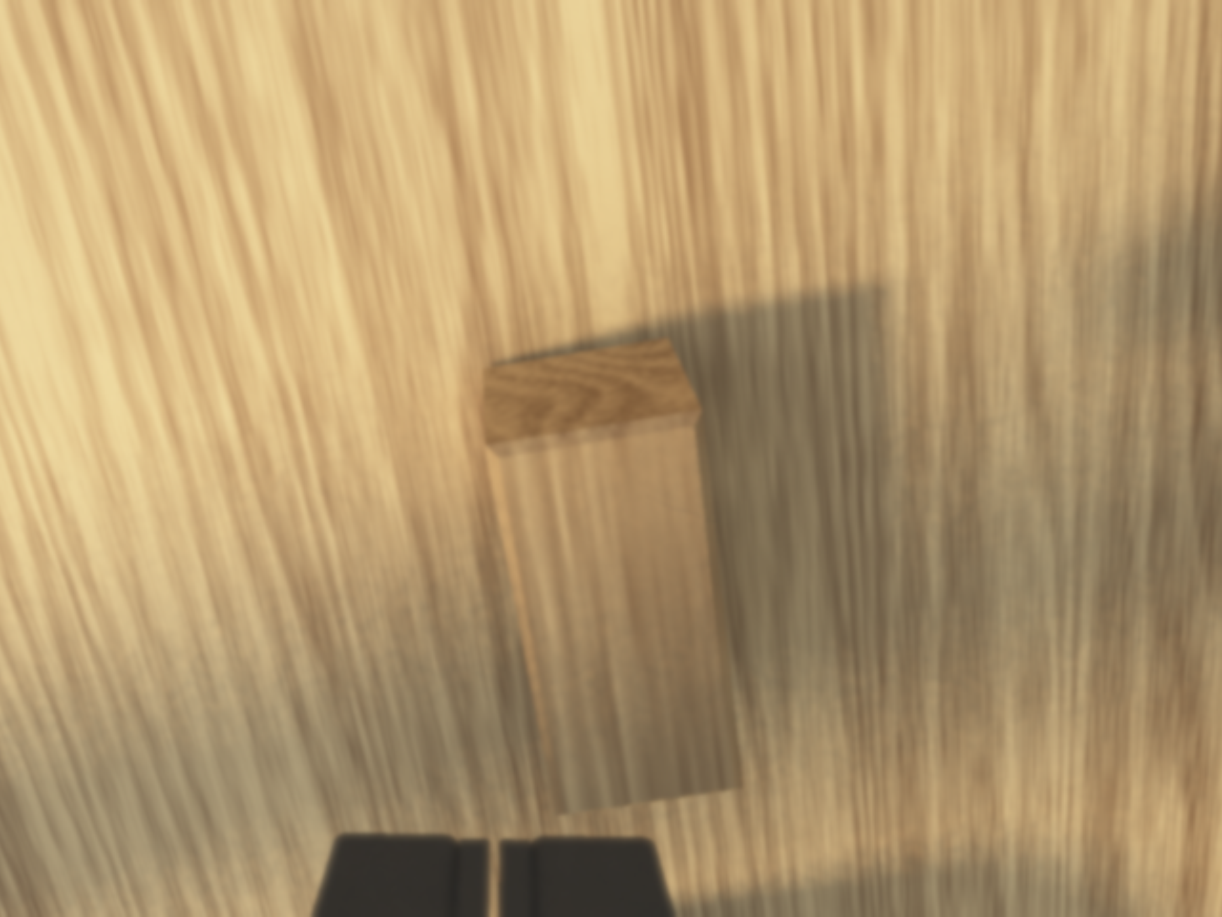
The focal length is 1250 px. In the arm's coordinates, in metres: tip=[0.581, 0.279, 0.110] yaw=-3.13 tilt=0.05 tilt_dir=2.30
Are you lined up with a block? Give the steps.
Block: pixel (615, 574)
Spot straight below the gripper: (478, 447)
Offset right in the picture ≈ 0.017 m
Offset up in the picture ≈ -0.004 m
Picture right, in the arm's axes = (cos(yaw), sin(yaw)) = (cos(-3.13), sin(-3.13)) = (-1.000, -0.012)
Picture up, in the arm's axes = (-sin(yaw), cos(yaw)) = (0.012, -1.000)
Move = offset right × picture right + offset up × picture up = 0.017 × (-1.000, -0.012) + (-0.004) × (0.012, -1.000) = (-0.017, 0.004) m
Goal = tip + move = (0.581, 0.279) + (-0.017, 0.004) = (0.564, 0.283) m
Length of the move = √((-0.017)² + 0.004²) = 0.017 m
Lined up (within 0.02 m)? 0.017 < 0.02, so yes
